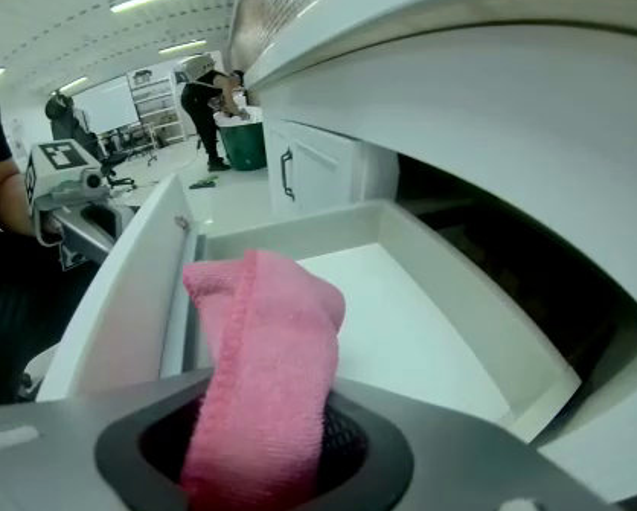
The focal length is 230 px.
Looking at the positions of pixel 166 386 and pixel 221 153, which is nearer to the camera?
pixel 166 386

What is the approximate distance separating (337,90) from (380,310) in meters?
0.254

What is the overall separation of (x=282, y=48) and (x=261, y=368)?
38.0cm

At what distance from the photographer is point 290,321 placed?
0.284 ft

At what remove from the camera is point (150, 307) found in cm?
10.0

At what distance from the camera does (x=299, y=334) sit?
0.085 m

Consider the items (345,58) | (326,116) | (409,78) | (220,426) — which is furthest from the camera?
(326,116)

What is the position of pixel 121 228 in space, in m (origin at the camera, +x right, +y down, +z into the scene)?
(-0.217, -0.032, 0.195)

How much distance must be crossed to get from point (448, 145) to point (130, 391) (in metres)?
0.209

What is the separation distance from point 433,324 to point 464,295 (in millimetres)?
40

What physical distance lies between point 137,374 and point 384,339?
7.40 inches

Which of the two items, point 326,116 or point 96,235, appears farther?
point 326,116

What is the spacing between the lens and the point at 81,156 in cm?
18.2

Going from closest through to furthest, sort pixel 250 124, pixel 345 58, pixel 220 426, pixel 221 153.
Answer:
pixel 220 426
pixel 345 58
pixel 250 124
pixel 221 153

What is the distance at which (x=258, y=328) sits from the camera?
7.9 cm

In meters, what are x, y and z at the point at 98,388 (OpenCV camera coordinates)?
(-0.073, 0.048, 0.050)

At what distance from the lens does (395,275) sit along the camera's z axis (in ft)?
0.877

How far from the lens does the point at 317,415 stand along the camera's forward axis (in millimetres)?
69

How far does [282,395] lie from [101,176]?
323mm

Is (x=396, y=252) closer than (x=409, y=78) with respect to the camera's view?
No

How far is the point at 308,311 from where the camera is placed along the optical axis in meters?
0.094

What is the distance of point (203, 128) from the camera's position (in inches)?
89.45

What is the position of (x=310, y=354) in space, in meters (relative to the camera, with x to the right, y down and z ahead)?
(-0.002, 0.036, 0.082)
